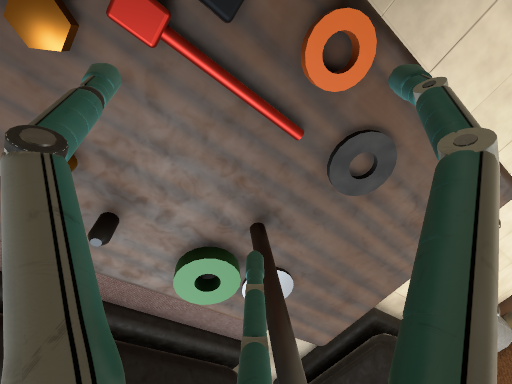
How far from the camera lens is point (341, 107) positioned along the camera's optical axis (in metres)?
0.34

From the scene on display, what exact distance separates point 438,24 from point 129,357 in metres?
2.16

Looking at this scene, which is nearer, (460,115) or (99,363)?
(99,363)

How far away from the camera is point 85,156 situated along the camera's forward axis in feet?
1.09

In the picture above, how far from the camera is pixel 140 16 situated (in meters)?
0.25

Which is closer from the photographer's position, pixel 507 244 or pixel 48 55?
pixel 48 55

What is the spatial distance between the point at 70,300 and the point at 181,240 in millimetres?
385

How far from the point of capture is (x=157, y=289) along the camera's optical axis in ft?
1.53

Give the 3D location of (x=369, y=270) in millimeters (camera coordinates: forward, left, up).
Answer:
(522, -228, -157)

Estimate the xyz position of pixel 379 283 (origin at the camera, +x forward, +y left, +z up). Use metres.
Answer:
(0.547, -0.260, -0.193)

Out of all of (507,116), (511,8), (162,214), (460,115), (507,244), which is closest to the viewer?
(460,115)

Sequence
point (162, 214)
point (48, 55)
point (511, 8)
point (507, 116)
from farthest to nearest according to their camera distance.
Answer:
point (507, 116), point (511, 8), point (162, 214), point (48, 55)

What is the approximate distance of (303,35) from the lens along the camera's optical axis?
0.30 m

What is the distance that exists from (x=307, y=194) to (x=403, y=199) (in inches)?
6.77

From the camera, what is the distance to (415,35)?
1.08m

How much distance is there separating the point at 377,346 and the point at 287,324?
70.40 inches

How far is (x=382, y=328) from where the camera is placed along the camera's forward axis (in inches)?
77.74

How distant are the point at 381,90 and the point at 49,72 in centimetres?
39.2

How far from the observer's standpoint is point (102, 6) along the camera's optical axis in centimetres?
26.0

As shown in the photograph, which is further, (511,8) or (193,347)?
(193,347)

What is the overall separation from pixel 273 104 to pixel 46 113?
274 millimetres

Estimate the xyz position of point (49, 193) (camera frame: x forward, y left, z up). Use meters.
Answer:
(0.064, 0.050, 0.000)

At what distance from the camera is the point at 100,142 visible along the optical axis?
0.33m
